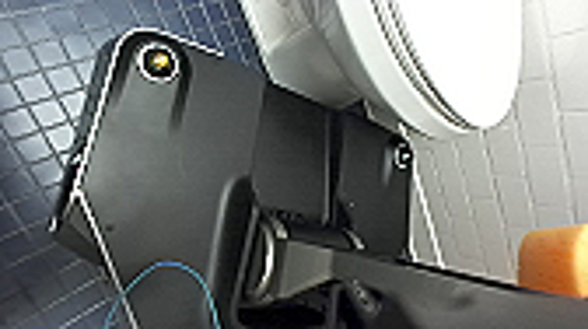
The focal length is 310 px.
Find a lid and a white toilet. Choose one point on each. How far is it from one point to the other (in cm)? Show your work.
Lid: at (453, 36), depth ≈ 48.5 cm
White toilet: at (418, 54), depth ≈ 45.7 cm
Difference in the image plane ≈ 7.7 cm
Depth difference = 48.5 - 45.7 = 2.8 cm
Total distance = √(difference in the image plane² + depth difference²) = √(7.7² + 2.8²) = 8.2 cm
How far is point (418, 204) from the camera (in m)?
1.071
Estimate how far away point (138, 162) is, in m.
0.414
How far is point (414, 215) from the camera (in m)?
1.107
